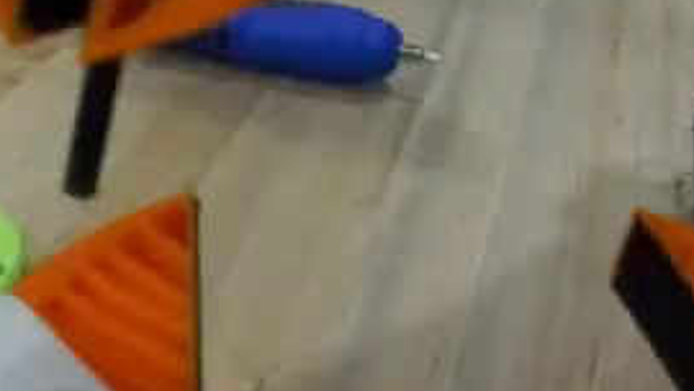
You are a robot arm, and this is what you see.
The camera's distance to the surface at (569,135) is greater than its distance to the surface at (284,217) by four inches.
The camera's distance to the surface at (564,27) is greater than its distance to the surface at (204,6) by twenty-three inches.
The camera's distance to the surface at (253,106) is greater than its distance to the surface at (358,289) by five inches.
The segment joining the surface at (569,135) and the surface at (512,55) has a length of four inches.
